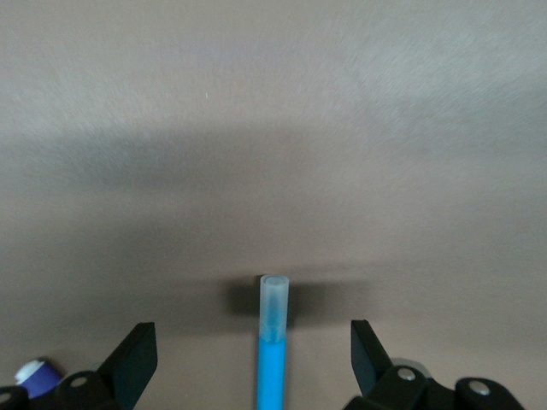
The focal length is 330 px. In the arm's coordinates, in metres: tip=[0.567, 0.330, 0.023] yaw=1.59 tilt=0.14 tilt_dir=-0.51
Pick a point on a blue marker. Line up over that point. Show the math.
Blue marker: pixel (274, 286)
Where the gripper would land: (258, 304)
Gap right in the picture: about 0.009 m
Gap up in the picture: about 0.011 m
Picture right, in the arm's axes = (cos(yaw), sin(yaw)) = (cos(1.59), sin(1.59)) = (-0.019, 1.000)
Picture up, in the arm's axes = (-sin(yaw), cos(yaw)) = (-1.000, -0.019)
Move = gap right * picture right + gap up * picture up = 0.009 * (-0.019, 1.000) + 0.011 * (-1.000, -0.019) = (-0.011, 0.009) m
New position = tip + move = (0.567, 0.330) + (-0.011, 0.009) = (0.556, 0.339) m
Length of the move = sqrt((-0.011)^2 + 0.009^2) = 0.014 m
Already lined up (within 0.02 m)? 0.014 < 0.02, so yes
